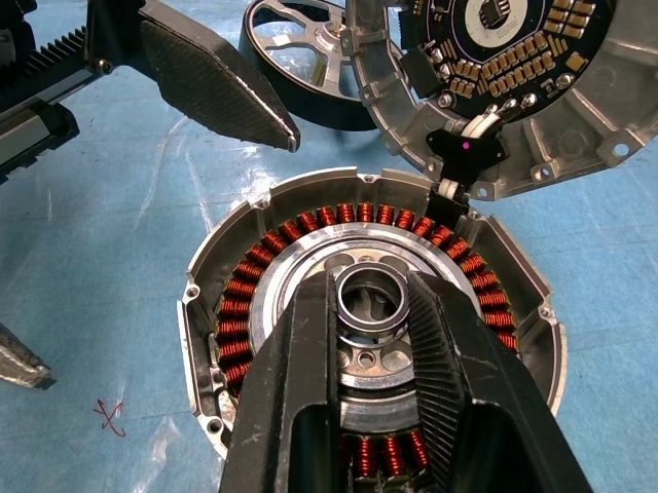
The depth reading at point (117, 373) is twelve centimetres.
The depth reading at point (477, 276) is eleven centimetres.
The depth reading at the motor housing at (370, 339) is ten centimetres.
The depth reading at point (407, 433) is nine centimetres.
